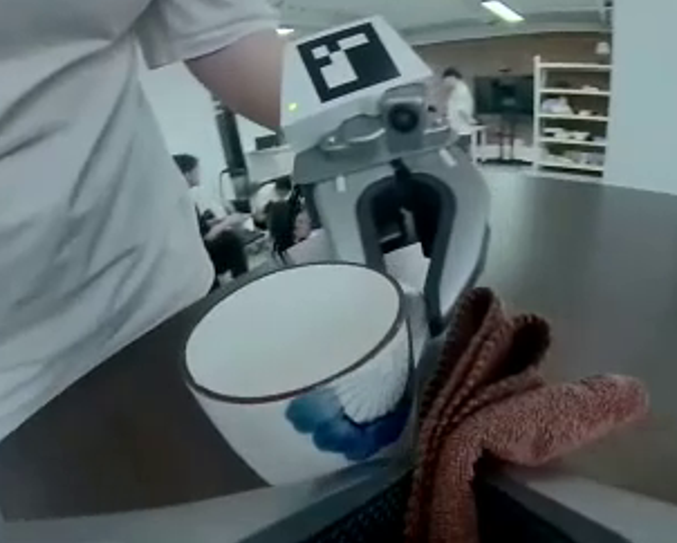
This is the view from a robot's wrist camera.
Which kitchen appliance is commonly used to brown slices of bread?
A toaster
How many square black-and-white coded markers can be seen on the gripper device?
One
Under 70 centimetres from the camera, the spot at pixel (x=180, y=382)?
yes
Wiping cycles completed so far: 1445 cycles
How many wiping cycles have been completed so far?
1445 cycles
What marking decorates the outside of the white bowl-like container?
It has a blue, petal-like painted design on its side.
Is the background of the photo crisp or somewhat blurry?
Somewhat blurry
